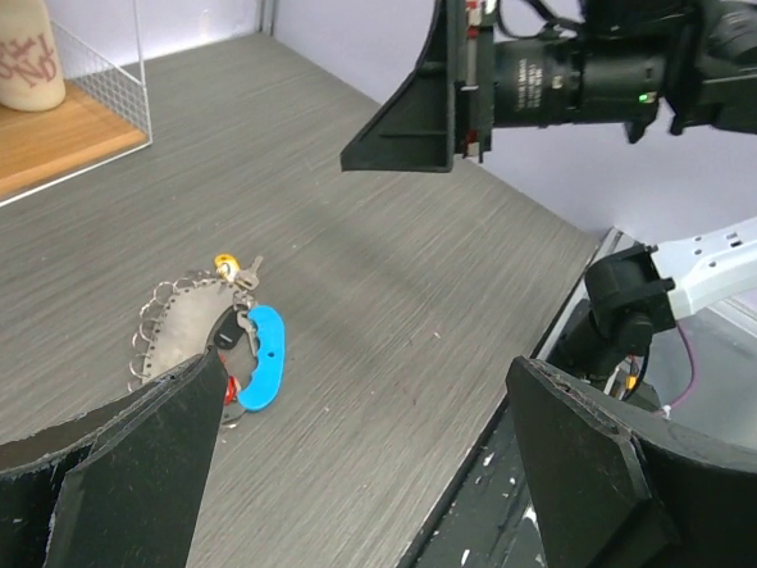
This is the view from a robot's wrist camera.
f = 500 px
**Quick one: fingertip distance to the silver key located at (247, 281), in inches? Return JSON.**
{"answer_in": 16.1}

